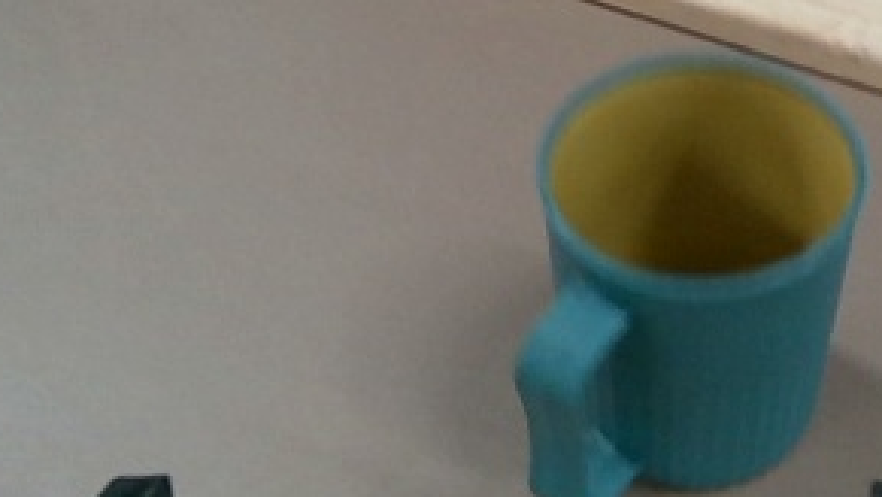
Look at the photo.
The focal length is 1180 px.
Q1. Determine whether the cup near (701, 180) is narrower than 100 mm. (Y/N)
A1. Y.

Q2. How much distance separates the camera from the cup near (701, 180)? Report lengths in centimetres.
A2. 33.6 cm.

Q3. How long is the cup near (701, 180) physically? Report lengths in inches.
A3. 4.7 in.

